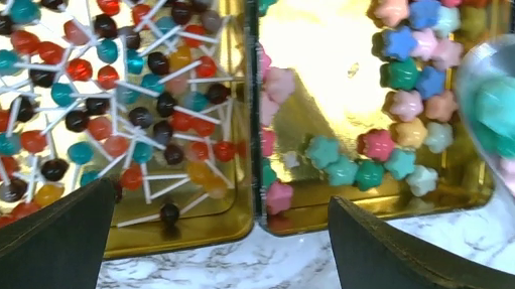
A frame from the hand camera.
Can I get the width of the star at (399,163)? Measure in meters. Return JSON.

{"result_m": 0.020}

